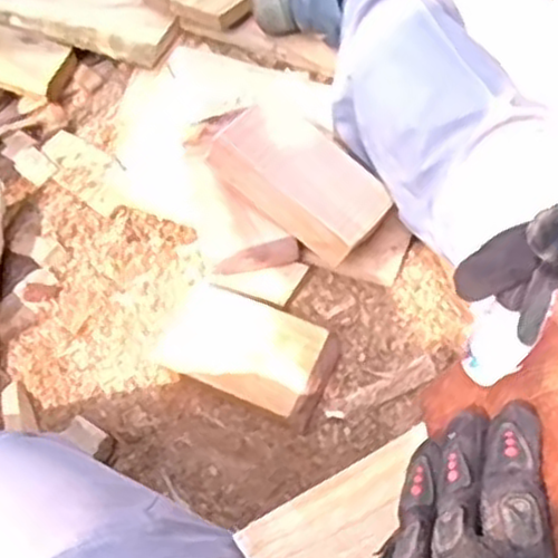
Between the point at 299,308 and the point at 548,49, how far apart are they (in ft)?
1.277

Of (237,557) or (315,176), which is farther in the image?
(315,176)

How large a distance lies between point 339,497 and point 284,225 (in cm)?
37.2

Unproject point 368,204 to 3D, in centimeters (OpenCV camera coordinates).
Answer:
(8.5, -6.9, 77.4)

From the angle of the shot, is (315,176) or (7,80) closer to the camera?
(315,176)

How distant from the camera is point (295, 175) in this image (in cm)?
75.6

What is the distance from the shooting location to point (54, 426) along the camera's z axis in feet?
2.719

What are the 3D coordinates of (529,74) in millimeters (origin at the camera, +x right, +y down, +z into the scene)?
(269, -218, 882)

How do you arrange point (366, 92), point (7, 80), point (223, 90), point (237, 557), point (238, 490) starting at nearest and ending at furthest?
1. point (237, 557)
2. point (238, 490)
3. point (366, 92)
4. point (223, 90)
5. point (7, 80)

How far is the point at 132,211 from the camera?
903mm

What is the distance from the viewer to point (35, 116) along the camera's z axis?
111.2cm

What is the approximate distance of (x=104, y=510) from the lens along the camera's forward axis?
0.402 meters

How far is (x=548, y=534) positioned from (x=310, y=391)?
1.380 feet

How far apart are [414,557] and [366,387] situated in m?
0.413

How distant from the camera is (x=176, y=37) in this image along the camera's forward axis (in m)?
1.058

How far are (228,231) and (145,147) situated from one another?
15.9 centimetres

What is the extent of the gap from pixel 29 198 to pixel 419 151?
0.570 m

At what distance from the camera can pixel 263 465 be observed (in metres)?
0.735

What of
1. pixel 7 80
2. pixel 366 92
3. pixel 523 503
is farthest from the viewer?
pixel 7 80

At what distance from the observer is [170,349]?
2.570ft

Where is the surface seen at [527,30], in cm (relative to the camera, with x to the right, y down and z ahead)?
(26.7, -26.4, 88.8)

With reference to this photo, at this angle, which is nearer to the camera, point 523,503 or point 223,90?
point 523,503

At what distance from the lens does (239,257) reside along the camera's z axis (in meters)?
0.795
